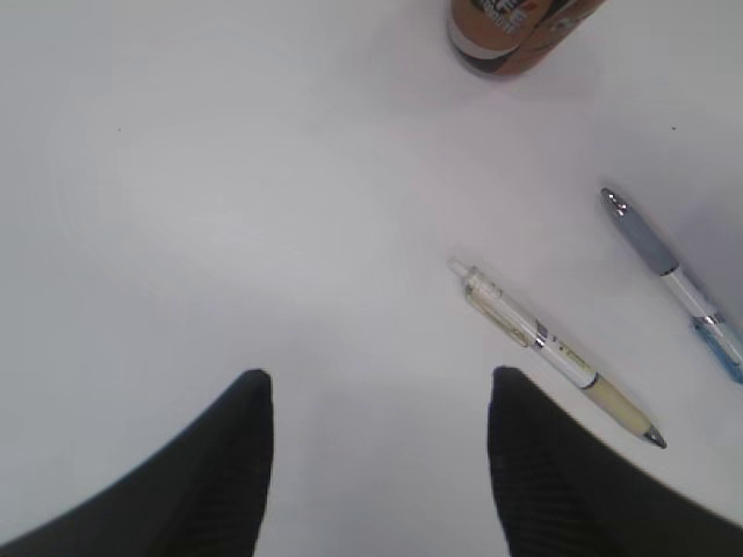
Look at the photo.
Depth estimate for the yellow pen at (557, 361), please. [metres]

roughly 0.291 m

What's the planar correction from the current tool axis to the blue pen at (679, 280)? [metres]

0.159 m to the right, 0.047 m down

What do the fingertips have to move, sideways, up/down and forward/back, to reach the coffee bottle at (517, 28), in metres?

0.059 m to the right, 0.077 m up, 0.167 m forward

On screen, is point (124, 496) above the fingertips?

no

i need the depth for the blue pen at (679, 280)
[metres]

roughly 0.304 m

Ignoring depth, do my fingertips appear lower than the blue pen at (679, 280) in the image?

yes

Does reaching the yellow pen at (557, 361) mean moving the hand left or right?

right

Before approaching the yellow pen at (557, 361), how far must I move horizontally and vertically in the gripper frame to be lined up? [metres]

0.091 m to the right, 0.080 m down

